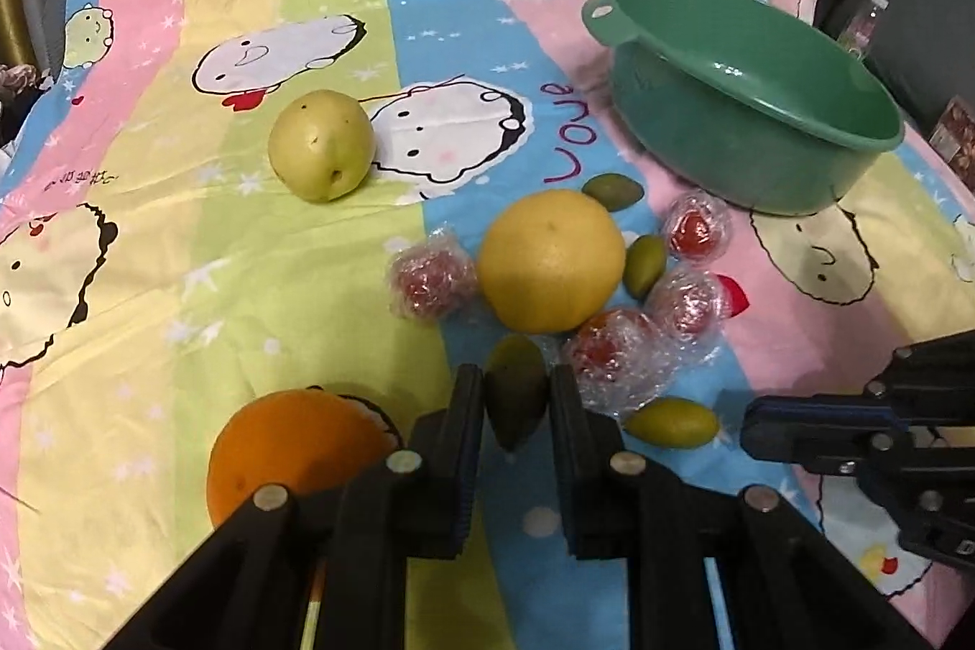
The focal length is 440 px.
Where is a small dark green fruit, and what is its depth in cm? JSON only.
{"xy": [514, 388], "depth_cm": 11.5}
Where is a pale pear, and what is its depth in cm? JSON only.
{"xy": [322, 145], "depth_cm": 18.2}
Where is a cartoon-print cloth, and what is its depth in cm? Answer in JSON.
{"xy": [182, 259], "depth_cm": 17.5}
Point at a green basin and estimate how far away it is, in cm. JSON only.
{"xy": [749, 93], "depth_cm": 16.2}
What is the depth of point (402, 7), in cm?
38.1
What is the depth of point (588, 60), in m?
0.324
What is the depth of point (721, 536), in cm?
6.3
